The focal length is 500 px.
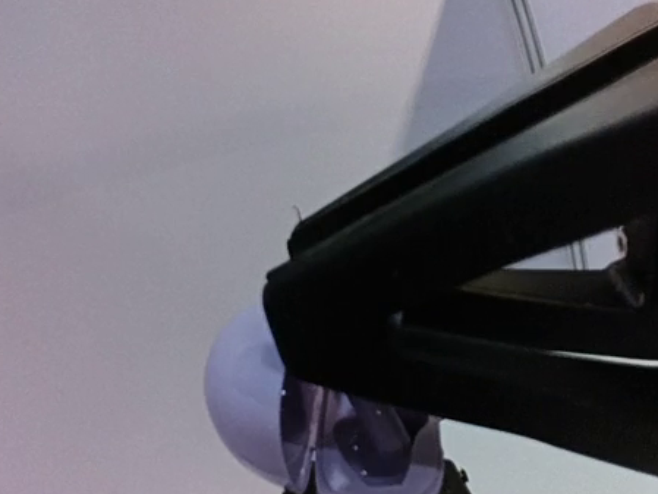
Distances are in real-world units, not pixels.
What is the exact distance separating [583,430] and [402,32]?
74.5 centimetres

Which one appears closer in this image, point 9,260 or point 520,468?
point 9,260

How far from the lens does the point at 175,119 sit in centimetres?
55.5

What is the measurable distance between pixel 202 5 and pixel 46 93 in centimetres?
22.0

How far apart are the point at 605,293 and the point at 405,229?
5.2 centimetres

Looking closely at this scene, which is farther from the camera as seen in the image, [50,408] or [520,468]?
[520,468]

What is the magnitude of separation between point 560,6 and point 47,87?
0.844 metres

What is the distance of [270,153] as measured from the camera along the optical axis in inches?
24.22

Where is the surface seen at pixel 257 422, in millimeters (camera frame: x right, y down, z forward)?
(-10, 25, 68)

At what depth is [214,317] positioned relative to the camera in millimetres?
584

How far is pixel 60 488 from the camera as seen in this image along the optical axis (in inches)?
19.30

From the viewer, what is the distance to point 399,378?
6.5 cm

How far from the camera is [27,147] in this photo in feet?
1.555

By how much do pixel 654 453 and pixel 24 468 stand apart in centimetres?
62.2

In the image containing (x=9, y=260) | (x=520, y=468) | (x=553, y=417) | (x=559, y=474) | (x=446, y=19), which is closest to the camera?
(x=553, y=417)

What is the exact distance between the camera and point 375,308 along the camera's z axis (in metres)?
0.059

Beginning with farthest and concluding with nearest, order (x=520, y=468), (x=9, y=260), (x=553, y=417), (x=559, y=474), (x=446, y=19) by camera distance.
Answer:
(x=446, y=19), (x=520, y=468), (x=559, y=474), (x=9, y=260), (x=553, y=417)

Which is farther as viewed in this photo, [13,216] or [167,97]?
[167,97]

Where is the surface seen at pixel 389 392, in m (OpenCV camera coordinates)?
(0.008, 0.020, 0.066)

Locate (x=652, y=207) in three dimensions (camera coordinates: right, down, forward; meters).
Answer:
(0.031, -0.004, 0.041)

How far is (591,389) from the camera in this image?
58 mm

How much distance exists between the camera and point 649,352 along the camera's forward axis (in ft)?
0.262
